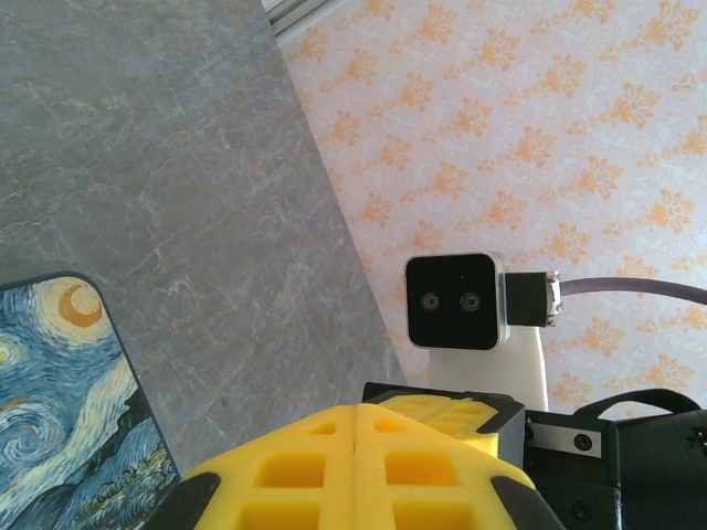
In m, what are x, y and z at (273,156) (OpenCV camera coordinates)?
(-0.093, -0.137, 0.541)

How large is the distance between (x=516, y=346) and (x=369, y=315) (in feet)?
1.51

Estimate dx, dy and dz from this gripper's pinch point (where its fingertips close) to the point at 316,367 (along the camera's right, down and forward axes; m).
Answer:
(-0.036, 0.077, 0.386)

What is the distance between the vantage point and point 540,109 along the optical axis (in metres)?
0.59

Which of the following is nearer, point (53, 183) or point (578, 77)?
point (53, 183)

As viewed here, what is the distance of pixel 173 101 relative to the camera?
41.1 centimetres

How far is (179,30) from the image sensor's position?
0.45 m

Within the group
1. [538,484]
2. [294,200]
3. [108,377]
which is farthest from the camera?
[294,200]

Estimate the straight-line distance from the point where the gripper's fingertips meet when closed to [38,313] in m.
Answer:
0.16

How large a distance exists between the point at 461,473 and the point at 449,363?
0.429 ft

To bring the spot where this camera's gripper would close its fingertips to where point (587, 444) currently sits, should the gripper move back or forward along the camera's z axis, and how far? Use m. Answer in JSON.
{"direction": "forward", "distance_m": 0.064}

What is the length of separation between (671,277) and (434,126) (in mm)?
377

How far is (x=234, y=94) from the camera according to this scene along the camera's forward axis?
0.51m

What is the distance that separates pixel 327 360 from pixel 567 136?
43.3 cm

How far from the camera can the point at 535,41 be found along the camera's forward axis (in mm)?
574

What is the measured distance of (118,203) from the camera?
323 millimetres

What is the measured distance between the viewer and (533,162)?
0.60 m

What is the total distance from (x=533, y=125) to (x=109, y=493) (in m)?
0.62

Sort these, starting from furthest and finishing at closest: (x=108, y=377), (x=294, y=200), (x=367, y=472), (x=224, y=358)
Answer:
1. (x=294, y=200)
2. (x=224, y=358)
3. (x=108, y=377)
4. (x=367, y=472)

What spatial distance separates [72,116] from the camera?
1.019 feet

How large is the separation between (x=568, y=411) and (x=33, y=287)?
2.238ft

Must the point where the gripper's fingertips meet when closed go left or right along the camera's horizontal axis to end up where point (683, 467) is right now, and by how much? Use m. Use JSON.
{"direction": "right", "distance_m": 0.144}

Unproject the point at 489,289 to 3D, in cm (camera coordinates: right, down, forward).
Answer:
(5.8, 1.0, 17.7)

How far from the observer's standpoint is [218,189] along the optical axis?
428 mm

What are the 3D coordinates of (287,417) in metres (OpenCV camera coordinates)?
(-0.058, 0.145, 0.414)

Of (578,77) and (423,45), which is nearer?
(578,77)

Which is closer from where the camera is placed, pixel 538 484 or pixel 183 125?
pixel 538 484
